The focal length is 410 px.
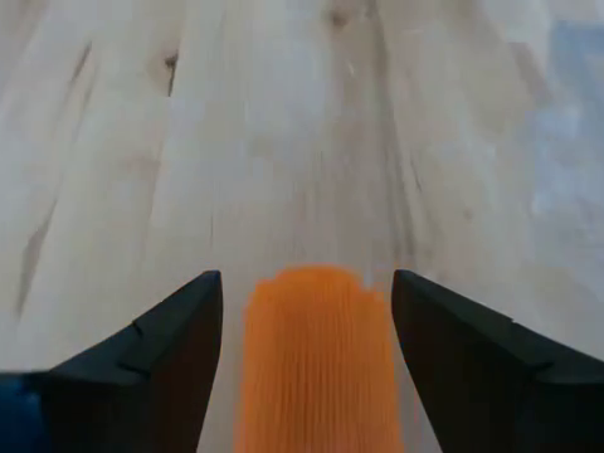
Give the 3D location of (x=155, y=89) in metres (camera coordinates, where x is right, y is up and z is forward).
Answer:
(-0.082, 0.076, 0.222)

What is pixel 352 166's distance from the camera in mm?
216

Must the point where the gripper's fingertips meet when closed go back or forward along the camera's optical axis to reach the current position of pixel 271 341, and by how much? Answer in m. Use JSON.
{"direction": "forward", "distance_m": 0.027}

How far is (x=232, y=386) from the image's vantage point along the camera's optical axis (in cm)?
15.4

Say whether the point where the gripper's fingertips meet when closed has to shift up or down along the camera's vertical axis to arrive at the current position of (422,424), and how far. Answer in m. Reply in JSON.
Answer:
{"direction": "down", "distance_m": 0.056}

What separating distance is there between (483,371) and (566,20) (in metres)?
0.338

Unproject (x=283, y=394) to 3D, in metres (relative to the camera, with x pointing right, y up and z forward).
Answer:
(-0.006, -0.052, 0.127)

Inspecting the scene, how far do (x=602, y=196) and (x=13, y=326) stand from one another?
11.37 inches

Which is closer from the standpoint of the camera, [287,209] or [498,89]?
[287,209]

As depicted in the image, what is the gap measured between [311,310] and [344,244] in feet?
0.189

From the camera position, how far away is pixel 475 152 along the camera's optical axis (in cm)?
23.3

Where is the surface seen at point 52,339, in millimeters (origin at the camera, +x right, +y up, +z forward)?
(-97, -44, 151)

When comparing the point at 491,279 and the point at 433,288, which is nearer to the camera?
the point at 433,288

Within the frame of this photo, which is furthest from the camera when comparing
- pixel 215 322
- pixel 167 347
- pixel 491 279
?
pixel 491 279

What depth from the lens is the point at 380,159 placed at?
0.724 feet

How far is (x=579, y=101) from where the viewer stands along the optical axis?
26.7 cm

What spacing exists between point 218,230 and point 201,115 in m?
0.072

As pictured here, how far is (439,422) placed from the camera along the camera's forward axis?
0.086 metres

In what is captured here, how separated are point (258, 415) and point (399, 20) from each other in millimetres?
268

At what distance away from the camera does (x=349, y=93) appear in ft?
0.795

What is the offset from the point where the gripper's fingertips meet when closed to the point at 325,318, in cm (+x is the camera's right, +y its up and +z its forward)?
(0.5, -1.3, 2.9)

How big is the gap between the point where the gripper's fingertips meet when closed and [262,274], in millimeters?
71

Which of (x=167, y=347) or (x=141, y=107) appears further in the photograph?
(x=141, y=107)

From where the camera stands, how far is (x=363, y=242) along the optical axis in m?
0.194

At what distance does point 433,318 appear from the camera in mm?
87

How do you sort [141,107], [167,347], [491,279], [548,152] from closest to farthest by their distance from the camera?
[167,347] → [491,279] → [141,107] → [548,152]

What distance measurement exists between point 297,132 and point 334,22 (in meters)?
0.104
